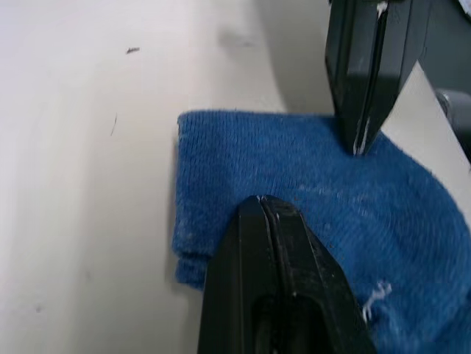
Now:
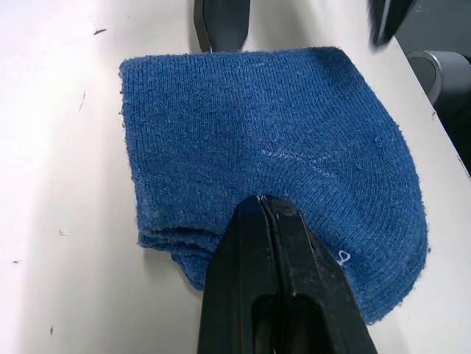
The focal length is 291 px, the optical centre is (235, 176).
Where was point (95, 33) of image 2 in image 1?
[127, 52]
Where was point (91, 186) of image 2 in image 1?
[123, 224]
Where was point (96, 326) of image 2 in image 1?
out of view
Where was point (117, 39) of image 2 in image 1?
[151, 61]
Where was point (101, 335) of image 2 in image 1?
out of view
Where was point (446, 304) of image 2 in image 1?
out of view
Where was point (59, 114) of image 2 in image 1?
[89, 139]
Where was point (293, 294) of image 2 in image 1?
on the gripper
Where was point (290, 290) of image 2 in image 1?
on the gripper
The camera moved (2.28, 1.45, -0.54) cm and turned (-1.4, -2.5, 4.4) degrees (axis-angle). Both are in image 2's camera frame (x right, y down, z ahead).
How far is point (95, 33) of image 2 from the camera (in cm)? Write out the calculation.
In image 1: (127, 52)
Lens distortion: small
Without the rotation = (127, 52) rotated by (1.4, 2.5, -4.4) degrees = (131, 54)
Parallax in x = 131 - 95 = 36 px
Pixels from centre = 131 - 235 = -104 px
Depth = (focal length × move right - pixels from centre × move ahead) / parallax = (291 × 2.28 - (-104) × (-0.54)) / 36 = (663.48 - 56.16) / 36 = 607.32 / 36 = 16.9 cm
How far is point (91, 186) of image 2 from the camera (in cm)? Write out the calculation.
In image 1: (123, 224)
Lens distortion: small
Without the rotation = (123, 224) rotated by (1.4, 2.5, -4.4) degrees = (141, 224)
Parallax in x = 141 - 91 = 50 px
Pixels from centre = 141 - 235 = -94 px
Depth = (focal length × move right - pixels from centre × move ahead) / parallax = (291 × 2.28 - (-94) × (-0.54)) / 50 = (663.48 - 50.76) / 50 = 612.72 / 50 = 12.3 cm
